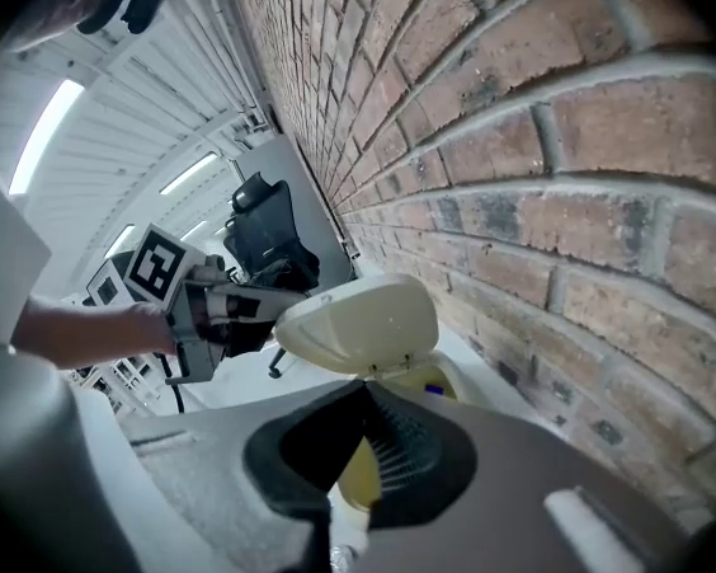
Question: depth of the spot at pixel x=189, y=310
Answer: Looking through the camera, the spot at pixel x=189, y=310 is about 142 millimeters away.

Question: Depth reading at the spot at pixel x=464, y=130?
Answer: Measured from the camera, the spot at pixel x=464, y=130 is 127 millimeters away.

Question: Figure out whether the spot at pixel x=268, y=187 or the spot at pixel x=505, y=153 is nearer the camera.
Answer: Of the spot at pixel x=505, y=153 and the spot at pixel x=268, y=187, nearest the camera position is the spot at pixel x=505, y=153.

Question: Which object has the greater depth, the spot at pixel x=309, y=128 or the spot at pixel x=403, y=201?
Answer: In terms of distance to the camera, between the spot at pixel x=309, y=128 and the spot at pixel x=403, y=201 the larger belongs to the spot at pixel x=309, y=128.

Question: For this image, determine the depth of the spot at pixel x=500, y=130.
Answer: The image puts the spot at pixel x=500, y=130 at a depth of 97 millimeters.

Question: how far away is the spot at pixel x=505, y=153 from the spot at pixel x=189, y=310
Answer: The spot at pixel x=189, y=310 and the spot at pixel x=505, y=153 are 295 millimeters apart.

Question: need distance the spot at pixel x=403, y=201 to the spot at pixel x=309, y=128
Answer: The real-world distance between the spot at pixel x=403, y=201 and the spot at pixel x=309, y=128 is approximately 778 millimeters.

